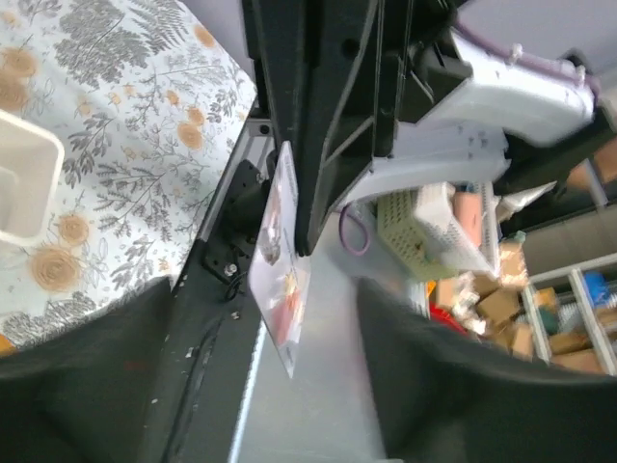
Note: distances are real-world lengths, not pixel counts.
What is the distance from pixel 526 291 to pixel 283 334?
4046 millimetres

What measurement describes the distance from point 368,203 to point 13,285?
697 mm

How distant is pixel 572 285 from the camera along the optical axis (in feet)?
12.71

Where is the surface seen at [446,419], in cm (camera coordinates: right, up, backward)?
(2.3, -3.2, -7.2)

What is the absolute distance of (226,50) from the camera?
68.3 centimetres

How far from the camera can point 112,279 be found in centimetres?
36.8

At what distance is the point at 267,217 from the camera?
4.68 inches

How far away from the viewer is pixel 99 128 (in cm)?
41.9

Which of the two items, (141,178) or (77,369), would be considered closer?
(77,369)

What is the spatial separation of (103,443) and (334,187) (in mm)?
138

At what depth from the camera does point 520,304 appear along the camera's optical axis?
142.15 inches

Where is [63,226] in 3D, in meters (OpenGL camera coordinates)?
(-0.218, 0.005, -0.349)

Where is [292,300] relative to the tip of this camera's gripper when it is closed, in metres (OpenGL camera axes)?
(0.009, -0.005, -0.007)

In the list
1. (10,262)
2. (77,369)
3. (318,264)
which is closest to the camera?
(77,369)

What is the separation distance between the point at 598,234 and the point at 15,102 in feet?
16.17

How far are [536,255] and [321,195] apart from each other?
481.6cm

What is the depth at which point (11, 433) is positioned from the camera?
2.02 inches

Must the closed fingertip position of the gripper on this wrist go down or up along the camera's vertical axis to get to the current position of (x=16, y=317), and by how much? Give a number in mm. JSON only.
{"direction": "down", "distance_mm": 45}

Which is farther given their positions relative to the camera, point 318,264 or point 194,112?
point 318,264

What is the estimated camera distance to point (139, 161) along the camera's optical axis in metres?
0.45

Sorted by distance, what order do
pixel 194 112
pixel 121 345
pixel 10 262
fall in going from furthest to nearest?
pixel 194 112 → pixel 10 262 → pixel 121 345

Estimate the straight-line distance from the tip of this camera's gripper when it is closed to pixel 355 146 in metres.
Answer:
0.09

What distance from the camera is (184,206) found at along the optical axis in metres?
0.48

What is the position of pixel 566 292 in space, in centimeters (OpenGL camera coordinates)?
(231.1, -55.3, -391.9)

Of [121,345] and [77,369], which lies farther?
[121,345]

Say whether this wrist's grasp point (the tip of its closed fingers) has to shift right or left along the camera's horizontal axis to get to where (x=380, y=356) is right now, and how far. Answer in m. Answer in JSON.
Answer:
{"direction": "right", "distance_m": 0.035}

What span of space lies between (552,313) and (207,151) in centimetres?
400.3
